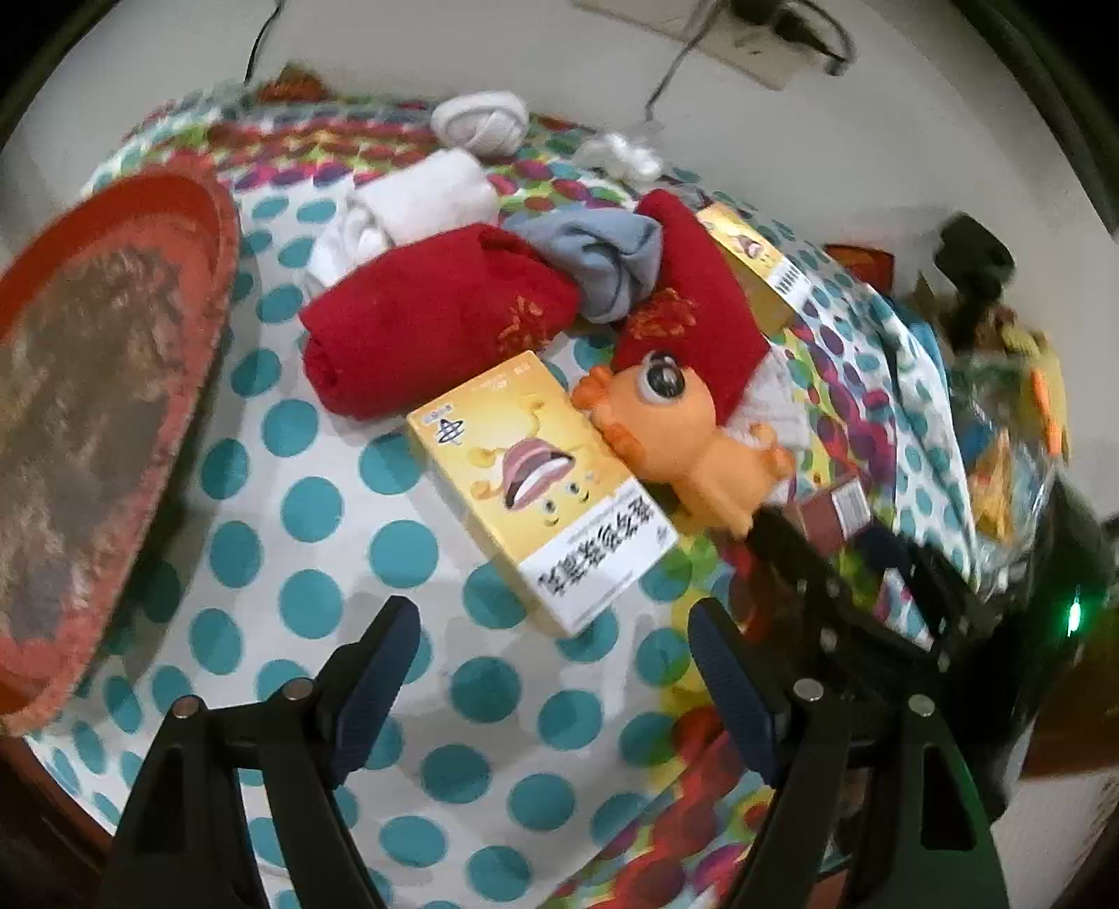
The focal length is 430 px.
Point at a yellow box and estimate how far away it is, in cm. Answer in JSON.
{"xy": [544, 482], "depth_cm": 13.1}
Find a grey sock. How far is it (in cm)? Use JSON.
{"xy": [608, 258], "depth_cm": 14.4}
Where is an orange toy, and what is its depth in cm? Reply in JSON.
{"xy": [686, 440], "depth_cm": 13.7}
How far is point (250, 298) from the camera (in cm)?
15.1
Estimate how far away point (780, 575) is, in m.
0.15
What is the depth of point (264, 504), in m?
0.13
